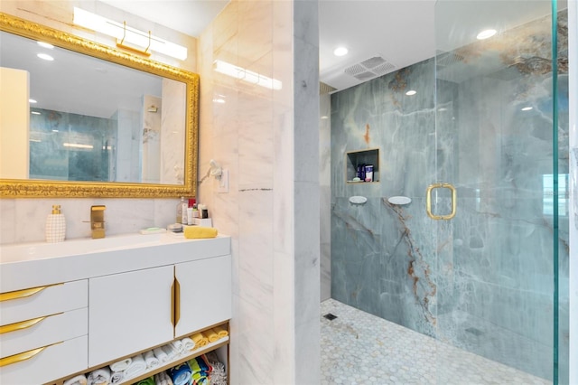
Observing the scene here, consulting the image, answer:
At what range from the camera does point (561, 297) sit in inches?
26.9

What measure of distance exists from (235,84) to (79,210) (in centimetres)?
114

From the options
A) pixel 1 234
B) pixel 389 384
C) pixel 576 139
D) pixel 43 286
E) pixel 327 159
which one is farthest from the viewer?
pixel 327 159

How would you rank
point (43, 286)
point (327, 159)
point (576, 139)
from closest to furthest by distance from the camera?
point (576, 139), point (43, 286), point (327, 159)

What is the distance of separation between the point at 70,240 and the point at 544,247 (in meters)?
2.26

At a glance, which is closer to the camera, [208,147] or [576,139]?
[576,139]

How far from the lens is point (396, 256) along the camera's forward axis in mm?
2344

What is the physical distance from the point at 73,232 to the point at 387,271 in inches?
95.8

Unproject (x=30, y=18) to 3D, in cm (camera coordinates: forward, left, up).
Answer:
(130, 134, 90)

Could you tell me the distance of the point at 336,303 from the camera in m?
2.78

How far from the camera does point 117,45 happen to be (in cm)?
153

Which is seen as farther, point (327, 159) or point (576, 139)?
point (327, 159)

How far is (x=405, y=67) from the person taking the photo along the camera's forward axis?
7.43 feet

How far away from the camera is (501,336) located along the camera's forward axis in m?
1.35

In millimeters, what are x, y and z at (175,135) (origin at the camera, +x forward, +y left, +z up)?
(1768, 797, 403)

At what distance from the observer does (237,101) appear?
144 cm

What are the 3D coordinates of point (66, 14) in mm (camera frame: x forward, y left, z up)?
(1397, 1237, 991)

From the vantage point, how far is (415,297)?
7.22ft

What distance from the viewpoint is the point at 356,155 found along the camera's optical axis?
279cm

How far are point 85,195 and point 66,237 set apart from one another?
0.24 metres

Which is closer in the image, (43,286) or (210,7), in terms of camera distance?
(43,286)

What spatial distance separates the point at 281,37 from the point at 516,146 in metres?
1.23

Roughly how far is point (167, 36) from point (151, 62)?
266mm
